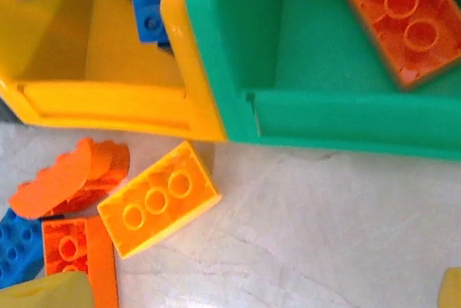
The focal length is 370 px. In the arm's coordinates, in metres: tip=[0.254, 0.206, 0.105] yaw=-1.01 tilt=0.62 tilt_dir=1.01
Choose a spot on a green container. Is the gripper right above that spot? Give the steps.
Green container: at (377, 119)
Where the gripper would land: (320, 237)
Gap right in the image ≈ 0.028 m
Gap up in the image ≈ 0.048 m
Image right, in the arm's axes = (cos(yaw), sin(yaw)) = (cos(-1.01), sin(-1.01)) = (0.532, -0.847)
Image up, in the arm's axes = (-sin(yaw), cos(yaw)) = (0.847, 0.532)
Move = gap right × image right + gap up × image up = 0.028 × (0.532, -0.847) + 0.048 × (0.847, 0.532) = (0.056, 0.002) m
Target = tip + move = (0.254, 0.206) + (0.056, 0.002) = (0.310, 0.208) m
Length of the move = √(0.056² + 0.002²) = 0.056 m
Lined up (within 0.02 m)? 0.056 ≥ 0.02, so no
